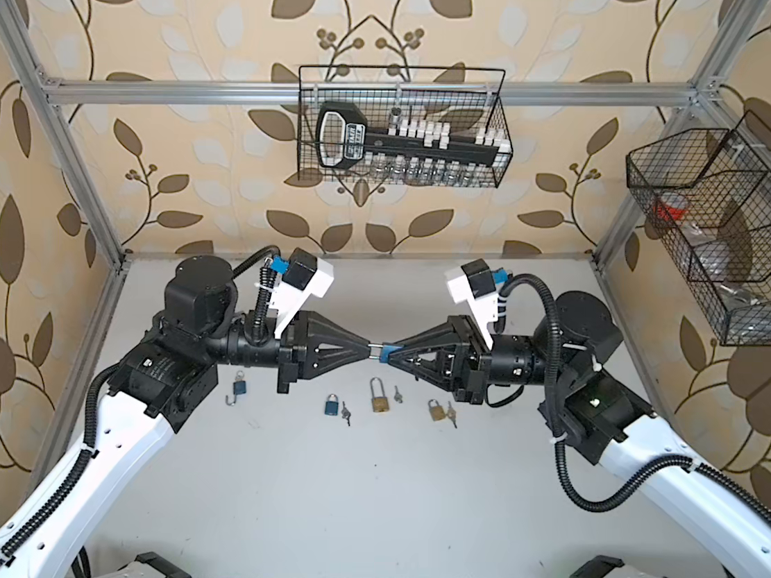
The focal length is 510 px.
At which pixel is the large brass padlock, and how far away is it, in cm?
(380, 403), 97.8 cm
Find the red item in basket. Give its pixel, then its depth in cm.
(673, 205), 89.3 cm
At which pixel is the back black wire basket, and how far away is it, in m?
(390, 126), 0.833 m
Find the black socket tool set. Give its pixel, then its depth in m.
(409, 148), 0.847 m
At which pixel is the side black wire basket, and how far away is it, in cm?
(738, 218), 81.8 cm
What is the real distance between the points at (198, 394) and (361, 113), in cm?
56.0
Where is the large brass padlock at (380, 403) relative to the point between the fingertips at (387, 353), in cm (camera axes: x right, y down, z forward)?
3.3, 13.0, 39.4
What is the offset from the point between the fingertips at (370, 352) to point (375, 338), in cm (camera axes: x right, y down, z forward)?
0.7, -1.6, 0.4
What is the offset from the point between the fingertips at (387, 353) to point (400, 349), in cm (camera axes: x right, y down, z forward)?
1.3, -0.6, -1.2
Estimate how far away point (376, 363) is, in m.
0.58
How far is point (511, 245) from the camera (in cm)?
125.2
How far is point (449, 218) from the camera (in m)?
1.19
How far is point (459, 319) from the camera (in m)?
0.60
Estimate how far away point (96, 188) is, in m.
1.12
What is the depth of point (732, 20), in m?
0.84
